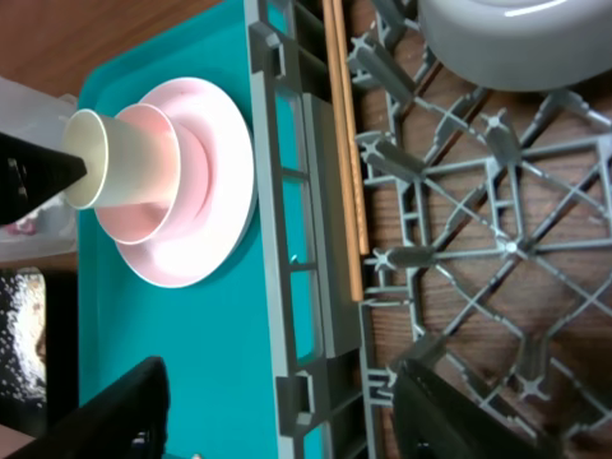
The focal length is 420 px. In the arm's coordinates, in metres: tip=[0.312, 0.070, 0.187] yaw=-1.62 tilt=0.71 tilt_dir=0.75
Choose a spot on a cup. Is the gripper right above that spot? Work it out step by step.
Cup: pixel (128, 153)
Going straight down, the gripper lands at: (443, 296)
Error right in the picture ≈ -0.205 m
Error up in the picture ≈ 0.098 m
Picture right, in the arm's axes = (cos(yaw), sin(yaw)) = (cos(-1.62), sin(-1.62)) = (-0.049, -0.999)
Picture up, in the arm's axes = (-sin(yaw), cos(yaw)) = (0.999, -0.049)
Move = error right × picture right + error up × picture up = -0.205 × (-0.049, -0.999) + 0.098 × (0.999, -0.049) = (0.108, 0.200) m
New position = tip + move = (0.312, 0.070) + (0.108, 0.200) = (0.420, 0.270) m
Length of the move = √(0.108² + 0.200²) = 0.227 m
Lined up (within 0.02 m)? 0.227 ≥ 0.02, so no
